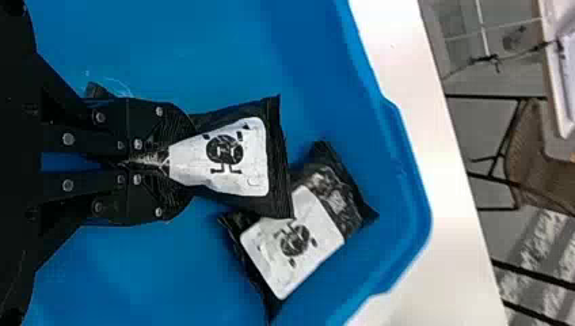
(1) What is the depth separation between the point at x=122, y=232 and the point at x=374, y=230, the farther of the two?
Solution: ~69 mm
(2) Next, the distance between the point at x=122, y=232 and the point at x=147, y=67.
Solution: ~109 mm
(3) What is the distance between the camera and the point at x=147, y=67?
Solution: ~191 mm
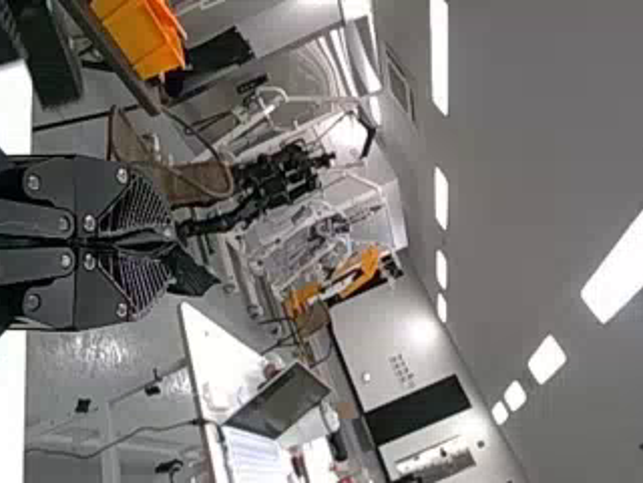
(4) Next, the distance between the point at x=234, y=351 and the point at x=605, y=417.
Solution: ~4214 mm
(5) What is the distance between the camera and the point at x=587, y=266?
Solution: ~3315 mm
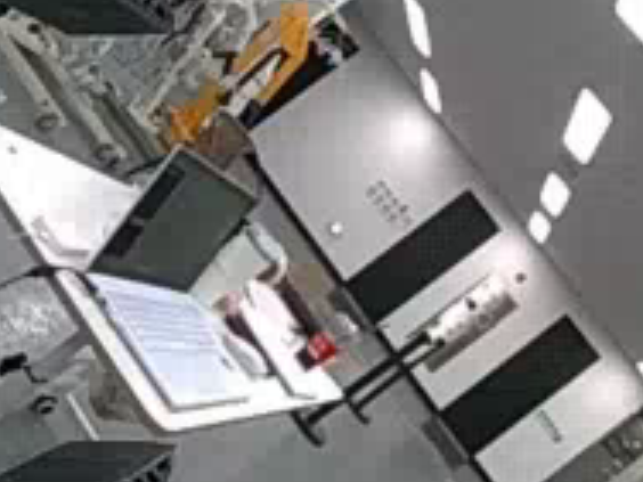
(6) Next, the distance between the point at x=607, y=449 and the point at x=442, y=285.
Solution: ~3147 mm
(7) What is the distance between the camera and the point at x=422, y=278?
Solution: ~9295 mm
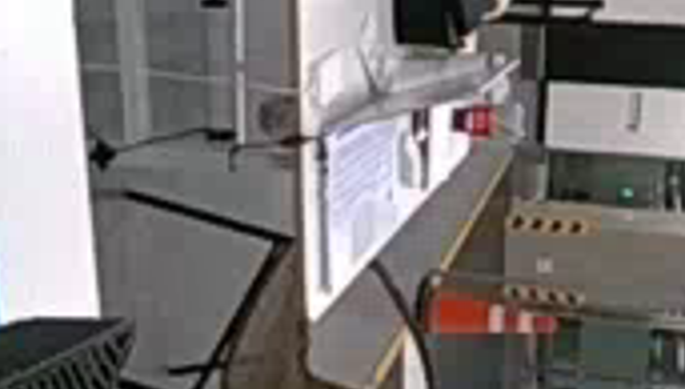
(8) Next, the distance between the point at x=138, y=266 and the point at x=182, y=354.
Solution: ~378 mm
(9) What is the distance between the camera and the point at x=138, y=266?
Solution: ~2168 mm
